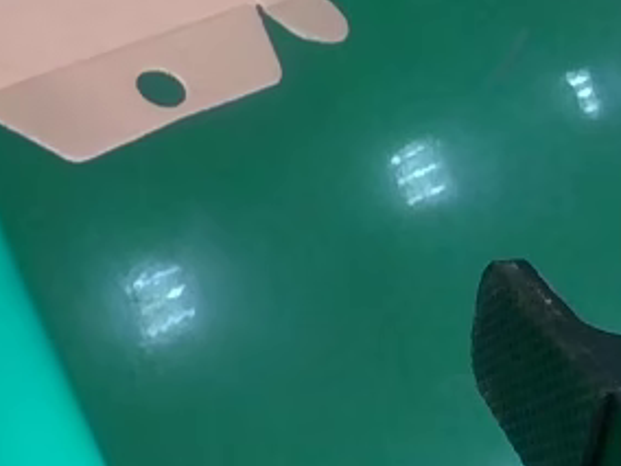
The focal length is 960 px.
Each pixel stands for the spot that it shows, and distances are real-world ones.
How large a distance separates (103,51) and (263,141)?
0.582ft

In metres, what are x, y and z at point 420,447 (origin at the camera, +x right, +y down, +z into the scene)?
(0.068, 0.138, 0.639)

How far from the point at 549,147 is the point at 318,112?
0.253 metres

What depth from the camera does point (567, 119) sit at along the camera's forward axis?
32.03 inches

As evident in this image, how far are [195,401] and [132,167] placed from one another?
0.428 feet

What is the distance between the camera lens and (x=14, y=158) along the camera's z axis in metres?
0.453

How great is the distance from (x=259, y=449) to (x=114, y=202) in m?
0.162

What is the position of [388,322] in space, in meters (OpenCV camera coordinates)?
(0.047, 0.058, 0.639)

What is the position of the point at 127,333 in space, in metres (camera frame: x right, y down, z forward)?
(-0.095, 0.052, 0.486)

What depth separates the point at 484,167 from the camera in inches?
29.50

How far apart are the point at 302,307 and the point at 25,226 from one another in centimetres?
19.4

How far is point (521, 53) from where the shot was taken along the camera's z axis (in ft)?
2.613

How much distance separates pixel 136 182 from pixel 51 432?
0.142 m

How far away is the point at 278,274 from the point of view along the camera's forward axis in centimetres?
57.6

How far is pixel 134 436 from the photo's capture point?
477 mm

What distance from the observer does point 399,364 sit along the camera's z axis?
25.22 inches

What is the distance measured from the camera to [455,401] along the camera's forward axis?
0.676 metres

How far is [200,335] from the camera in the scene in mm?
520
